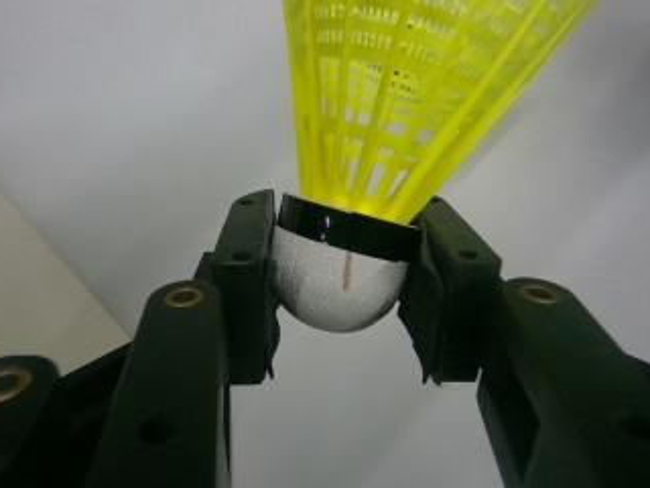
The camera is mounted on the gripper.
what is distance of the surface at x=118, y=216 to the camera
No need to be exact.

about 23 centimeters

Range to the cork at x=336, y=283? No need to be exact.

about 9 centimeters

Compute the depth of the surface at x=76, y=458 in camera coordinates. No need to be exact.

about 6 centimeters

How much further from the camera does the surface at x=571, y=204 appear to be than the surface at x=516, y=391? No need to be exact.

about 19 centimeters

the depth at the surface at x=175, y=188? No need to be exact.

about 24 centimeters

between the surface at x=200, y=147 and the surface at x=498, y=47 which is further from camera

the surface at x=200, y=147

